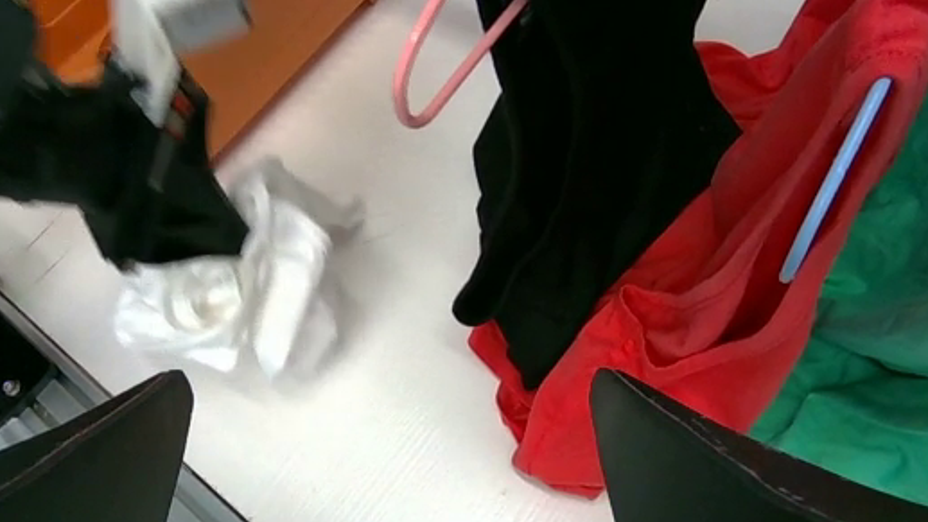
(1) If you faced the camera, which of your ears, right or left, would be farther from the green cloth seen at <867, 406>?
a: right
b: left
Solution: a
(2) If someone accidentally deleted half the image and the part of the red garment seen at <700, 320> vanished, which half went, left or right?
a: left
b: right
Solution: b
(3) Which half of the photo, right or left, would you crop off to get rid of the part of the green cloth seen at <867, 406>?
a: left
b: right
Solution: b
